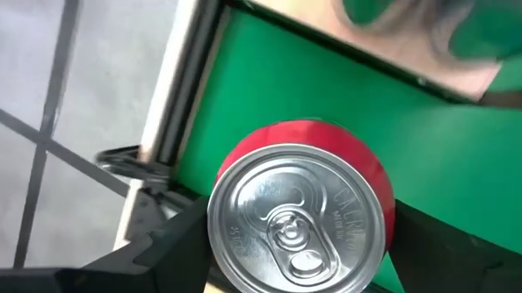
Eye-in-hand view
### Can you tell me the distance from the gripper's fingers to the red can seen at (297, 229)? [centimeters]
2.3

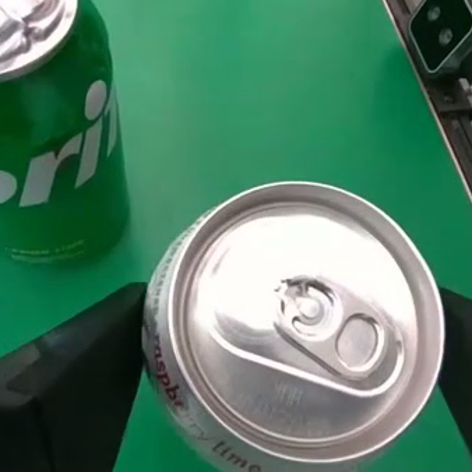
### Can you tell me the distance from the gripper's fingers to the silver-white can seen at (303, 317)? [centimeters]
2.4

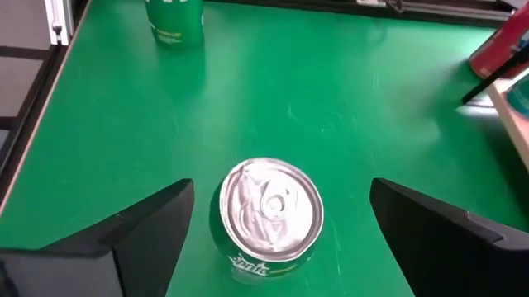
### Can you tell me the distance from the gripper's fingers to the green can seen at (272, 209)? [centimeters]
2.9

